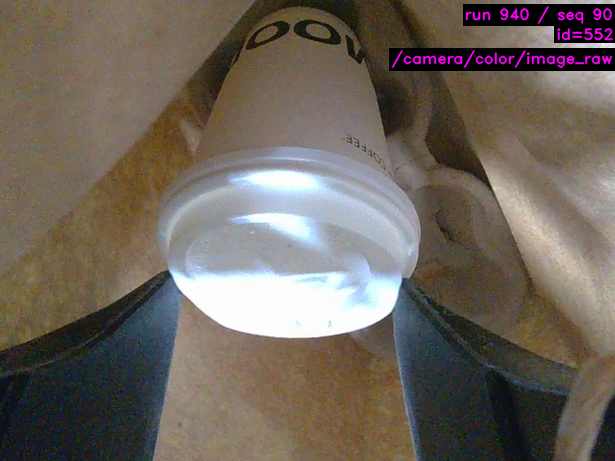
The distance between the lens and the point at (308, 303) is 0.14 m.
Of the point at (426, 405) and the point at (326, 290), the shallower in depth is the point at (426, 405).
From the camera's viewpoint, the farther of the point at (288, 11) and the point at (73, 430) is the point at (288, 11).
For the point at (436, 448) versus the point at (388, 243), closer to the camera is the point at (436, 448).
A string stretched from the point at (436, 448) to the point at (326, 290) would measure 0.06 m.
